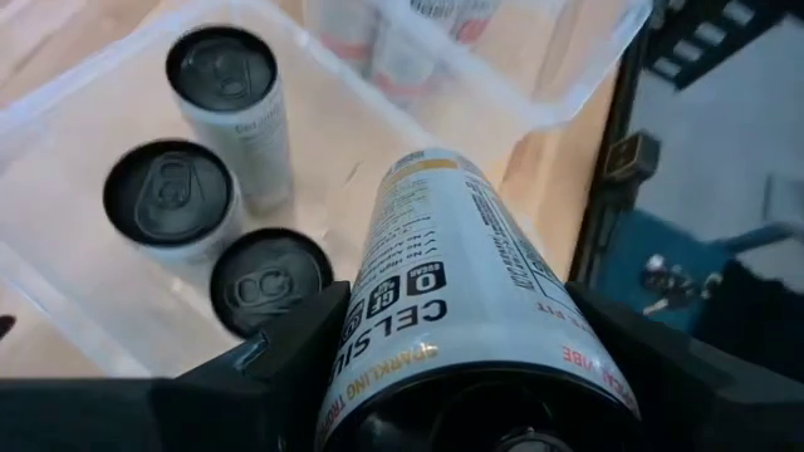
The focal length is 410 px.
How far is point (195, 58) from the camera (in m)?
0.208
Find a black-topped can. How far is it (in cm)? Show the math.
Pixel: (221, 68)
Opposite edges: (198, 136), (281, 94)
Span in pixels = sqrt((281 - 198)^2 + (136 - 94)^2) = 93 px
True span ≈ 5.0 cm
Depth = focal length * true span / span in pixels = 410 * 5.0 / 93 = 22.0 cm
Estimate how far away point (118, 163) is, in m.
0.189
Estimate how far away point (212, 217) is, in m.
0.191
